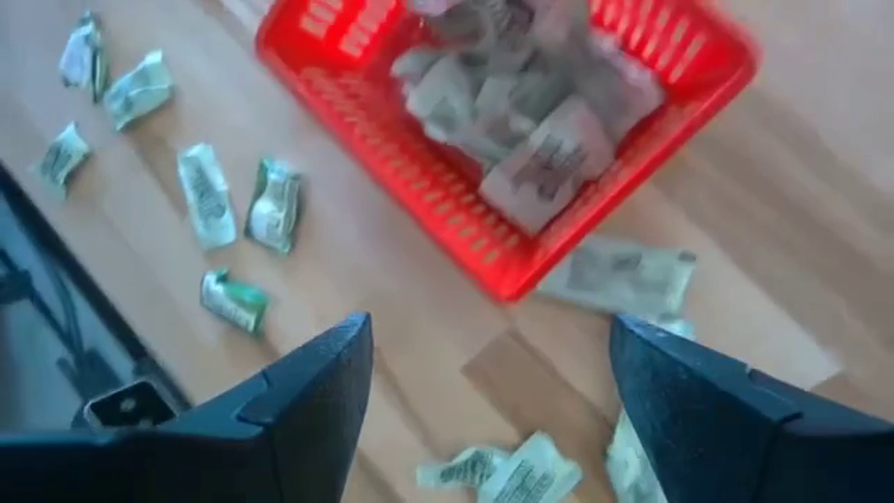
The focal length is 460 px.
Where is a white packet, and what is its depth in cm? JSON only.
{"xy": [203, 182], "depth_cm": 28.1}
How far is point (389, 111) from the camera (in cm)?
22.1
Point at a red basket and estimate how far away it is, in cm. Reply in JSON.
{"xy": [330, 41], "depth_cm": 20.7}
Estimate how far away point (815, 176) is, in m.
0.17
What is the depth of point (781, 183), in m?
0.18
